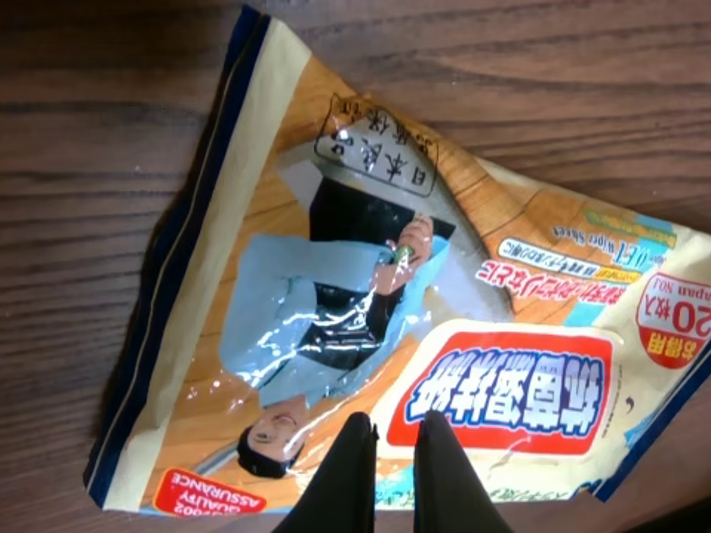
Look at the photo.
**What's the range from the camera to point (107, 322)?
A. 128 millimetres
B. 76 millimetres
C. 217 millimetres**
A

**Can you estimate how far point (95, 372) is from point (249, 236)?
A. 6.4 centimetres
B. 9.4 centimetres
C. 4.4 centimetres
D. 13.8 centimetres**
A

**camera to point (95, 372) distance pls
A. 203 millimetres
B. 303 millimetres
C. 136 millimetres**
C

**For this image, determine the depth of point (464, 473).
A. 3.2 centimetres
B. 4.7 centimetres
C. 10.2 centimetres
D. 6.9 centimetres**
D

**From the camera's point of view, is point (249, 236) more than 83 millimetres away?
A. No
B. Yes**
B

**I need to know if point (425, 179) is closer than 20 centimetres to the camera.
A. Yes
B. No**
A

